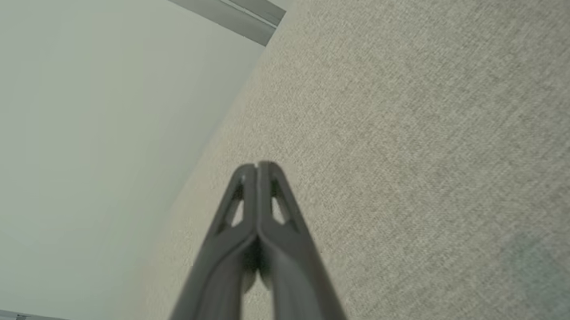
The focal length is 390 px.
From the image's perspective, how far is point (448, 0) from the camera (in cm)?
19.9

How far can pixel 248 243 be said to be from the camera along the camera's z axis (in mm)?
78

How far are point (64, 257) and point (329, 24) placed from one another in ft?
2.927

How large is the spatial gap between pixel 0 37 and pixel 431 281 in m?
0.697

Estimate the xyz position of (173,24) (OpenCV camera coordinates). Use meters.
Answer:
(-0.189, -0.231, 0.645)

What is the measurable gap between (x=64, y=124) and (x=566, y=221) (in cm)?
76.0

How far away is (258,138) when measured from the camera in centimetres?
32.6

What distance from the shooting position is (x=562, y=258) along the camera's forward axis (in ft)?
0.435

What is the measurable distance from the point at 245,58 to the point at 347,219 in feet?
1.855

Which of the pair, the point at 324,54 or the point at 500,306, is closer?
the point at 500,306

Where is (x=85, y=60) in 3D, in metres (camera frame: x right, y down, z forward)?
(-0.342, -0.171, 0.637)

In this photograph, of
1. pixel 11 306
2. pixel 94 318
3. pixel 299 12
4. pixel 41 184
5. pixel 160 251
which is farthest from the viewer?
pixel 94 318

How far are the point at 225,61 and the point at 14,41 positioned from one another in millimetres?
352

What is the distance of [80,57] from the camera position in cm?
63.2

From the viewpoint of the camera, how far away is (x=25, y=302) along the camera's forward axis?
968 millimetres

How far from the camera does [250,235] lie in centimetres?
8.0

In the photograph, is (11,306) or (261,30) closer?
(261,30)

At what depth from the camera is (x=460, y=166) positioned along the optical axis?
16.8 centimetres

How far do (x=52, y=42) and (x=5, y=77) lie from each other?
0.106m

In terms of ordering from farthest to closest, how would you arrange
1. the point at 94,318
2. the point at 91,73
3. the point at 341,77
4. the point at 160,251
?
1. the point at 94,318
2. the point at 91,73
3. the point at 160,251
4. the point at 341,77

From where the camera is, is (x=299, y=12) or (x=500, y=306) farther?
(x=299, y=12)

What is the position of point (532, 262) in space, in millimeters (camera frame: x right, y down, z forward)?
(81, 34, 139)

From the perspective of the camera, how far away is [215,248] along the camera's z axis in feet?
0.252
